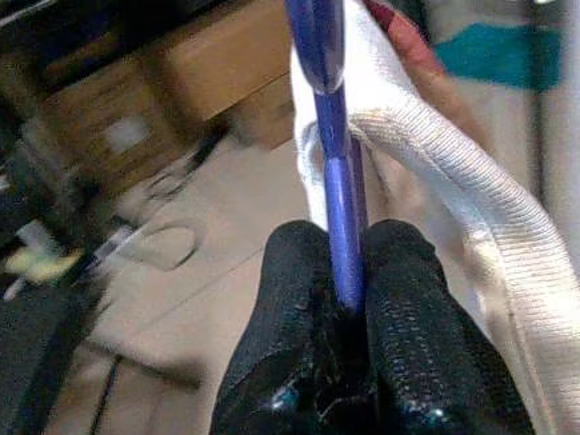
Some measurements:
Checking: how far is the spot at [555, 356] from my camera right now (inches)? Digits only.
4.2
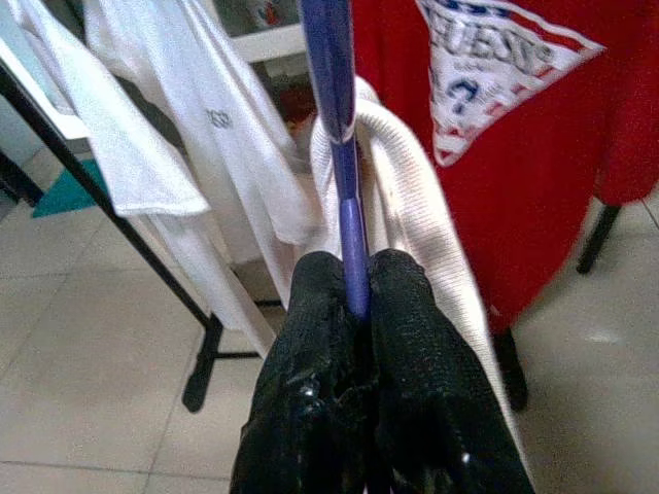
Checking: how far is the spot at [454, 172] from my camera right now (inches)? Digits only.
21.9
